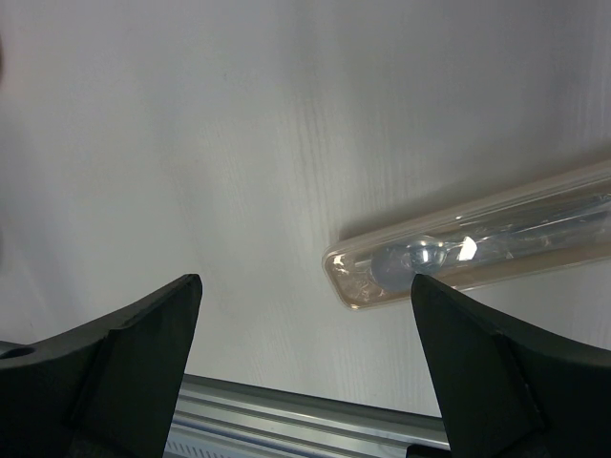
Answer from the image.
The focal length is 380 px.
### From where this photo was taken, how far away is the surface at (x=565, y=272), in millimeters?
222 millimeters

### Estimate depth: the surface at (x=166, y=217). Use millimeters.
320 millimeters

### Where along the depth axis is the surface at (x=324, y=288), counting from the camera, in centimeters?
29.2 centimeters

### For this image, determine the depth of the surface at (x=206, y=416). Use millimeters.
429 millimeters

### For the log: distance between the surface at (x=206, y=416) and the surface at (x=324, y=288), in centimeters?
25.3 centimeters

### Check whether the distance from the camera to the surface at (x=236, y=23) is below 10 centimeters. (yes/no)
no

